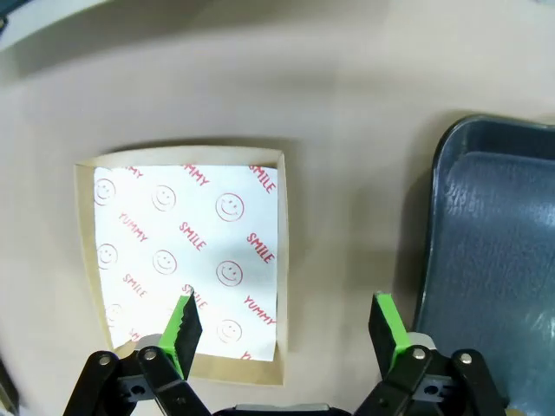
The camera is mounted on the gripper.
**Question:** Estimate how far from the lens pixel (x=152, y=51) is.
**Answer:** About 174mm.

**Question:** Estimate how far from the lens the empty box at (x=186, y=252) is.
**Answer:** About 199mm.

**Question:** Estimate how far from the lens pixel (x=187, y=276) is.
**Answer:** About 203mm.

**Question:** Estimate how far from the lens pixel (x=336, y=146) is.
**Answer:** About 173mm.

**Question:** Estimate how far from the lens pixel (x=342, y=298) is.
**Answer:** About 192mm.

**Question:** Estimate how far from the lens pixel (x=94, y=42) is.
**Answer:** About 177mm.

